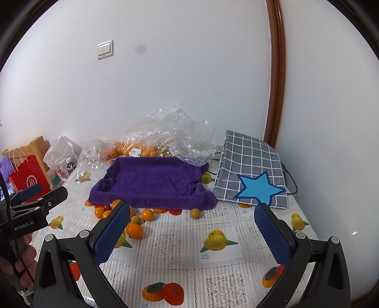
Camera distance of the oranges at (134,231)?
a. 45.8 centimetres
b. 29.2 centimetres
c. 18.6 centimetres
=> b
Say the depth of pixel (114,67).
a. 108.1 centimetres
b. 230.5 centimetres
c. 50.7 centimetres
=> c
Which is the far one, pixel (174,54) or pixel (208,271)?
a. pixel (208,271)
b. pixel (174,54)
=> b
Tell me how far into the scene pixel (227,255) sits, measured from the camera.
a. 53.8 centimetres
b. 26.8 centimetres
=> b
